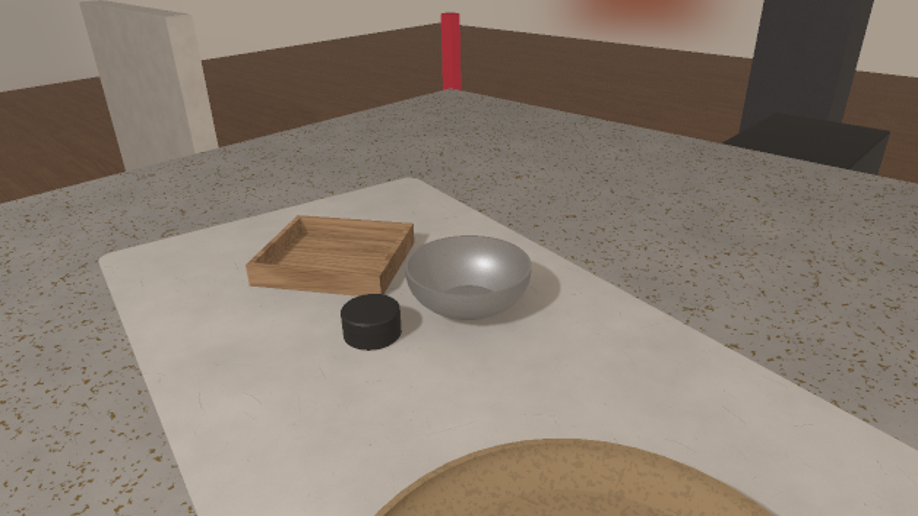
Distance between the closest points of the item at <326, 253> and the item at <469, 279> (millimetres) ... 22mm
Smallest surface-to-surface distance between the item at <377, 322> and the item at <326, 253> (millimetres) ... 26mm
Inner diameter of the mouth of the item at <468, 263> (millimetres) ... 84mm
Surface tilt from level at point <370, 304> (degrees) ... 0°
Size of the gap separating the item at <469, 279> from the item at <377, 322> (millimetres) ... 12mm
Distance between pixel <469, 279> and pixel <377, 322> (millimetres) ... 99mm
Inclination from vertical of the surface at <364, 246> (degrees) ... 90°
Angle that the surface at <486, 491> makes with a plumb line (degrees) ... 68°
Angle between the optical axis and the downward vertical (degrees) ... 62°
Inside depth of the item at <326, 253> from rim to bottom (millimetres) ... 14mm
